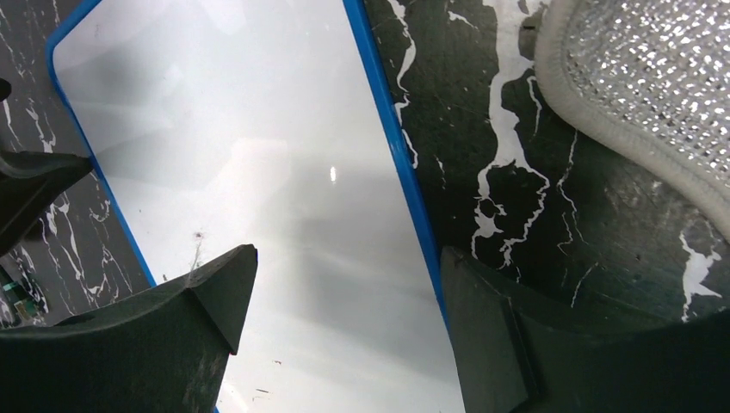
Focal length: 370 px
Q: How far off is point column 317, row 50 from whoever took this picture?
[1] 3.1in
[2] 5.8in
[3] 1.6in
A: [2] 5.8in
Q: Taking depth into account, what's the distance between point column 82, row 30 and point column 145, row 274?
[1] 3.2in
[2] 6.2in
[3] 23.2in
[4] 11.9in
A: [2] 6.2in
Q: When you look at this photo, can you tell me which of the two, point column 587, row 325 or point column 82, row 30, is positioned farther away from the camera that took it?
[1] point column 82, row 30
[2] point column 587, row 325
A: [1] point column 82, row 30
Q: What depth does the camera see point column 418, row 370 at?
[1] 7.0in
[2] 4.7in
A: [1] 7.0in
